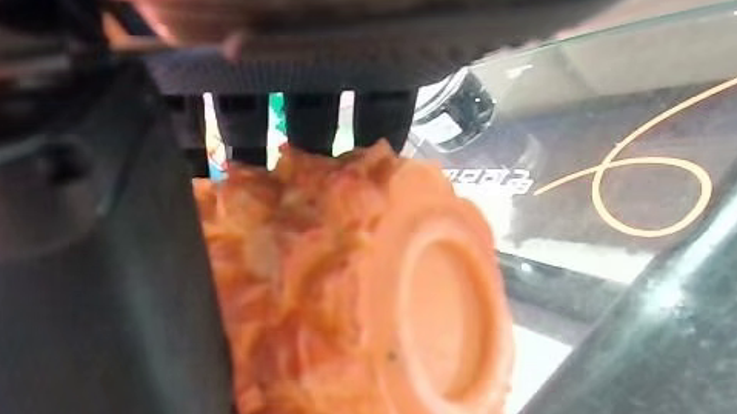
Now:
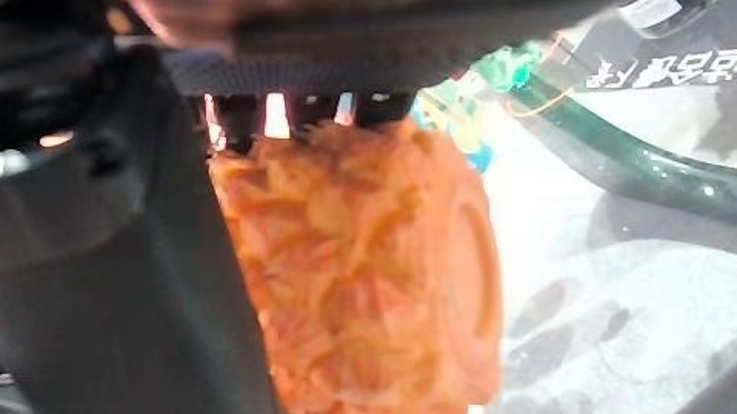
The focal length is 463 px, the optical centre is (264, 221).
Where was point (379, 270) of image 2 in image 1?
moved
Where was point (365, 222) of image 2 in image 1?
moved
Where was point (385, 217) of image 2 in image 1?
moved
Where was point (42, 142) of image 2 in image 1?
moved
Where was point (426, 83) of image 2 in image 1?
on the gripper
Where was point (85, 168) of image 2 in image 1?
on the gripper
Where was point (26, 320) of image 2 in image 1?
on the gripper
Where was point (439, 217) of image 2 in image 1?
moved
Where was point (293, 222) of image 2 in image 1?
moved
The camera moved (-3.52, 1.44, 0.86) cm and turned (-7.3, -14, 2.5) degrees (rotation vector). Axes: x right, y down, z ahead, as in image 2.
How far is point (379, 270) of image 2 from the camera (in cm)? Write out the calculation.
In image 1: it moved, so can't triangulate
Estimated depth ≈ 8.7 cm
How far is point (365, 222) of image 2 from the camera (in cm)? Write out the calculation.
In image 1: it moved, so can't triangulate
Estimated depth ≈ 9.0 cm
